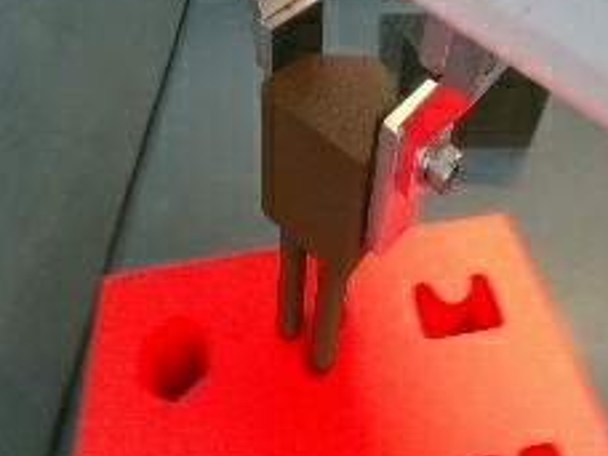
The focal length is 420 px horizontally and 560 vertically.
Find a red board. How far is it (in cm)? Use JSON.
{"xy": [476, 454], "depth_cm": 17.7}
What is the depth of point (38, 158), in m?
0.270
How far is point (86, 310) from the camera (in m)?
0.264
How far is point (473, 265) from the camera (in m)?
0.227
